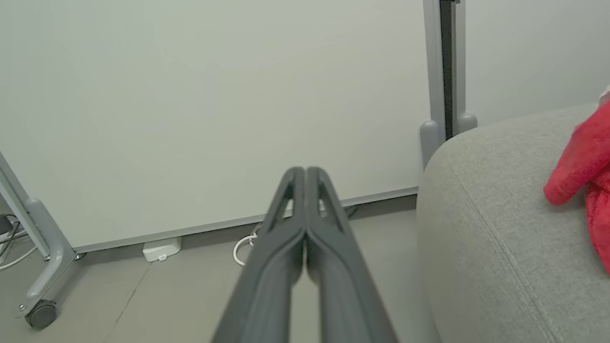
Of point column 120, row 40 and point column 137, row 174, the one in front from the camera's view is point column 120, row 40.
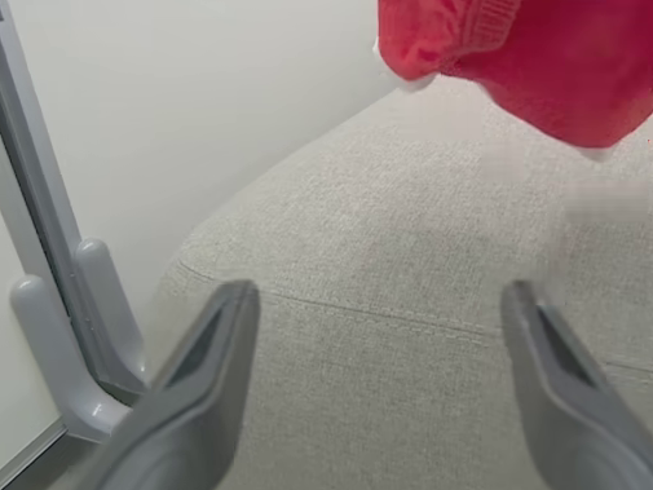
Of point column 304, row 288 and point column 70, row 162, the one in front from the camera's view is point column 304, row 288.
